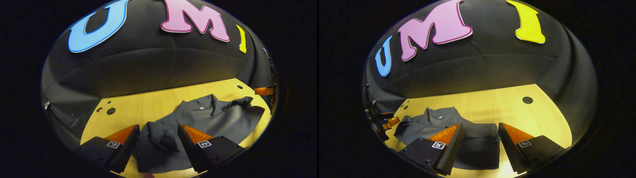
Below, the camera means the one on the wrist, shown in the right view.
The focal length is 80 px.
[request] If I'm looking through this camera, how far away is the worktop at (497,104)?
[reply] Approx. 14.0 inches
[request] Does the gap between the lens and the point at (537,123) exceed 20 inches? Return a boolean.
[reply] False
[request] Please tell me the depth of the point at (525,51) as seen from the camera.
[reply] Approx. 10.1 inches
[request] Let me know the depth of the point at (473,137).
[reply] Approx. 8.3 inches
